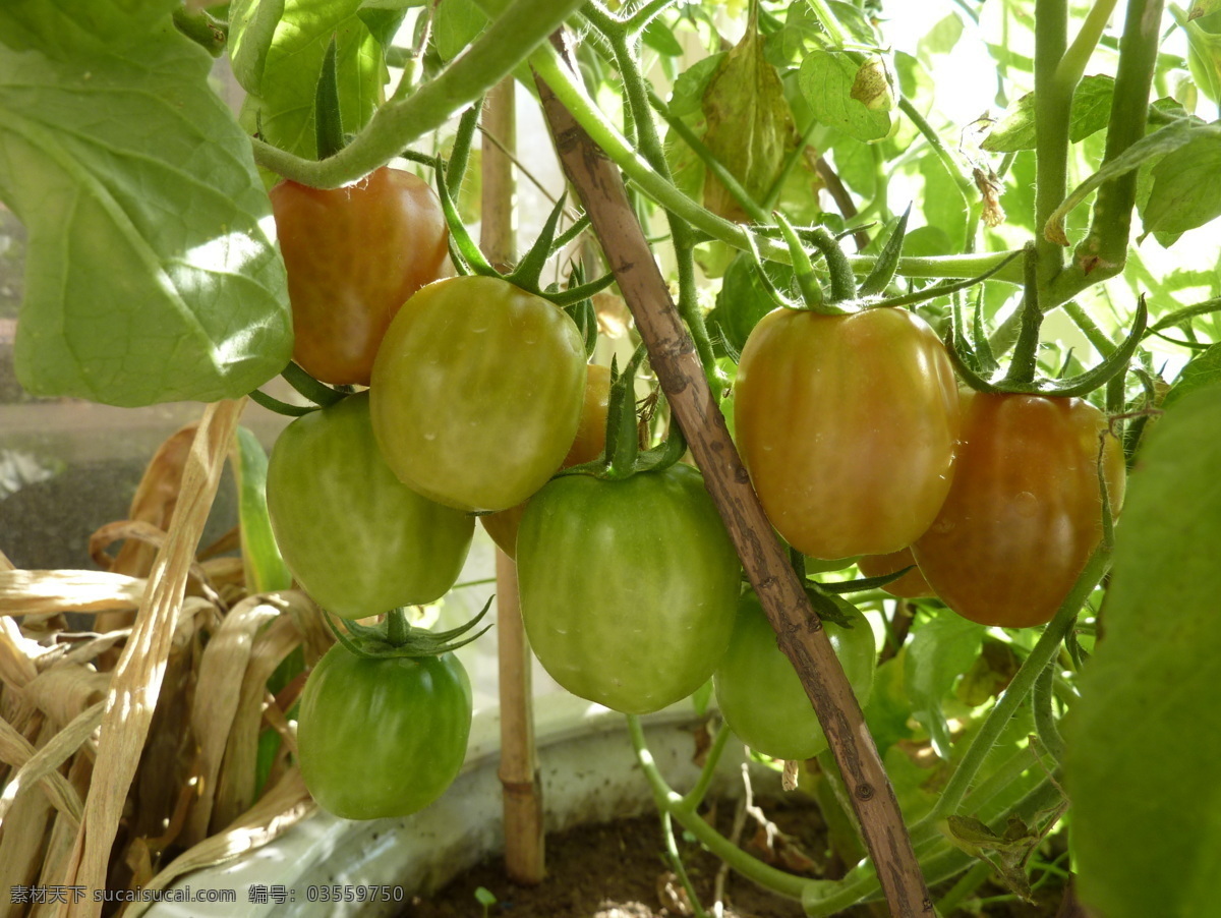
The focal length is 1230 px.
point <161, 343> camera distance	22.6 cm
closer to viewer the green tomato near <628, 585> vs point <182, 174>	point <182, 174>
depth of the reddish-brown tomato near <847, 426>	25.7 cm
the tomato cluster near <622, 524> z distance from camera	27.1 cm
